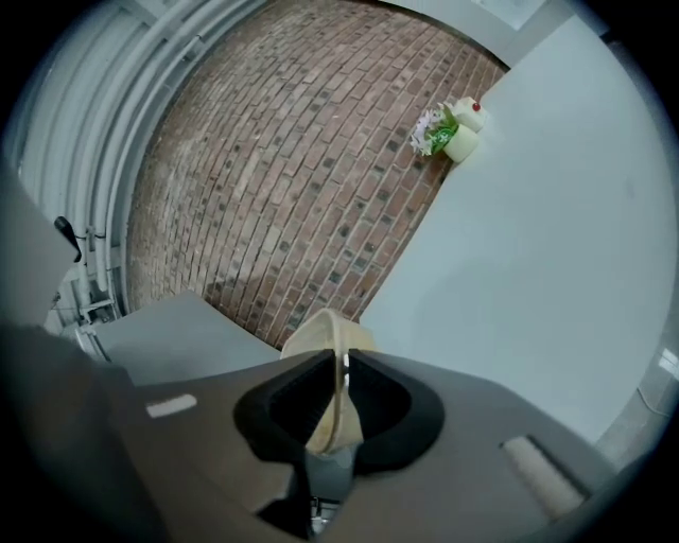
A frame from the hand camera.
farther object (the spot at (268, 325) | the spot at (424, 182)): spot at (268, 325)
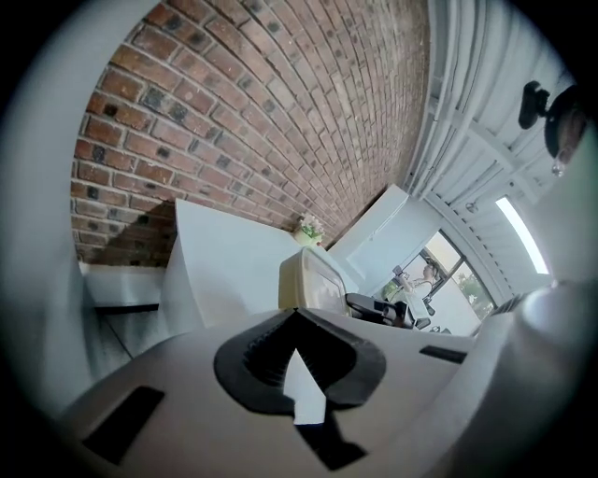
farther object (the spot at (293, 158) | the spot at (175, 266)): spot at (293, 158)
